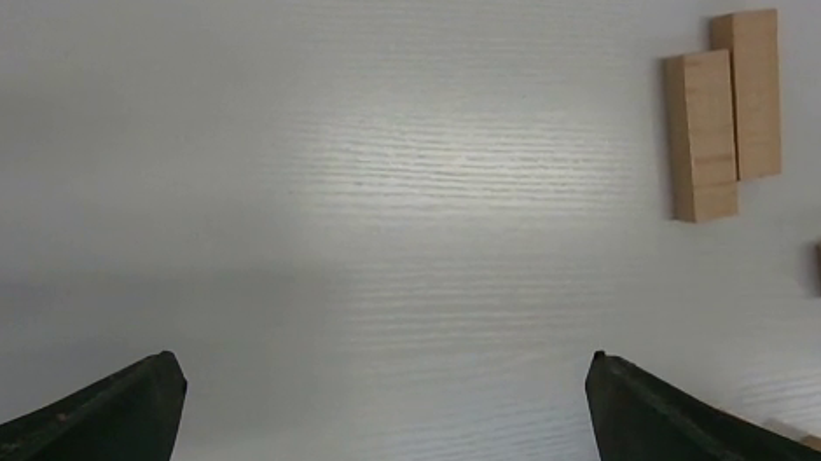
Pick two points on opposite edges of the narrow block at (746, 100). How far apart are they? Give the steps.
Physical span: about 7.4 cm
Edges: (742, 12), (750, 178)
Span in pixels = sqrt((750 - 742)^2 + (178 - 12)^2) = 166 px
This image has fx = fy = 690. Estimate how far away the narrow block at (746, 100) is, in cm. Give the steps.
Depth = focal length * physical span / span in pixels = 690 * 7.4 / 166 = 30.8 cm
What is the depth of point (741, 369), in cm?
34.8
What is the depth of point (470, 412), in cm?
30.9
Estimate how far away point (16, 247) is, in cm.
24.8
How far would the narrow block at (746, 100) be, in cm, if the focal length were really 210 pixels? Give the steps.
Depth = focal length * physical span / span in pixels = 210 * 7.4 / 166 = 9.4 cm
